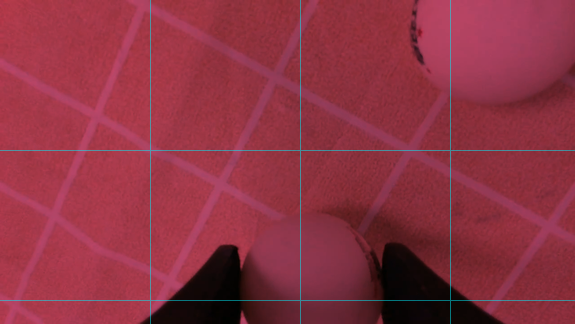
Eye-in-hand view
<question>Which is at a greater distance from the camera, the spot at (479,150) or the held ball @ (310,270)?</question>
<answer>spot at (479,150)</answer>
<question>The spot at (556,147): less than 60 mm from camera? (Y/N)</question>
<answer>N.</answer>
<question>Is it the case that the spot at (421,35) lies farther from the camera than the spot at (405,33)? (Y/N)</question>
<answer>N.</answer>
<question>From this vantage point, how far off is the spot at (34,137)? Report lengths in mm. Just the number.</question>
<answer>138</answer>
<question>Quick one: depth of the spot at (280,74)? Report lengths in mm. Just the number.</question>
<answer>127</answer>
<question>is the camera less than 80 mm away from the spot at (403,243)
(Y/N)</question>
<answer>N.</answer>
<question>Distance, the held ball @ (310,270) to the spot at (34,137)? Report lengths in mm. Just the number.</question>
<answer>106</answer>
